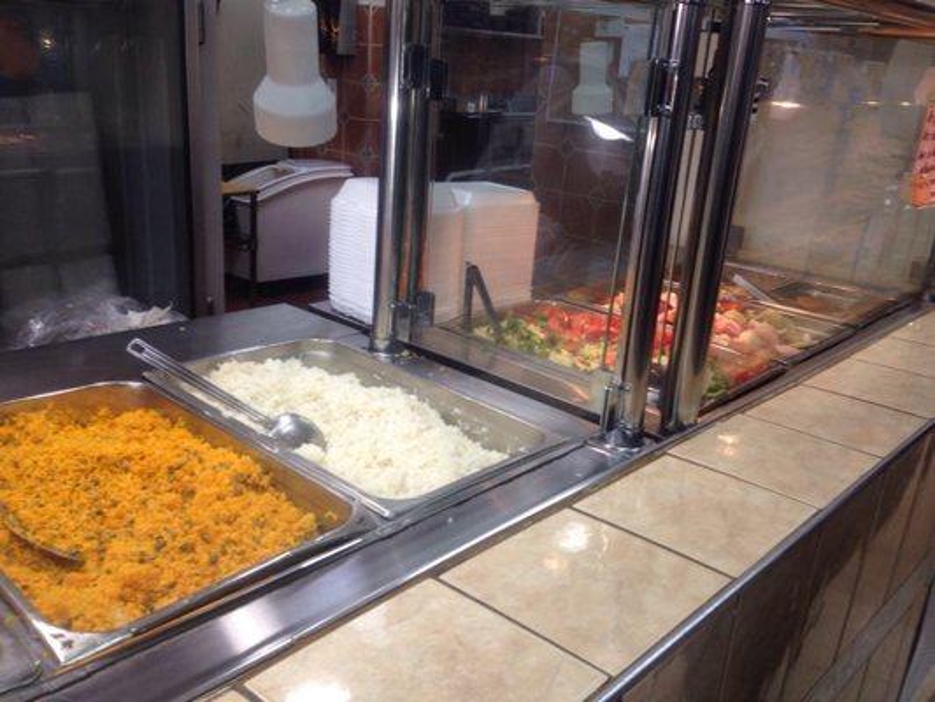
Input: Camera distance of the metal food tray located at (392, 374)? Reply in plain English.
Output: Somewhere near 1.64 m.
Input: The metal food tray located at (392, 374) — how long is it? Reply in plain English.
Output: close to 0.52 m
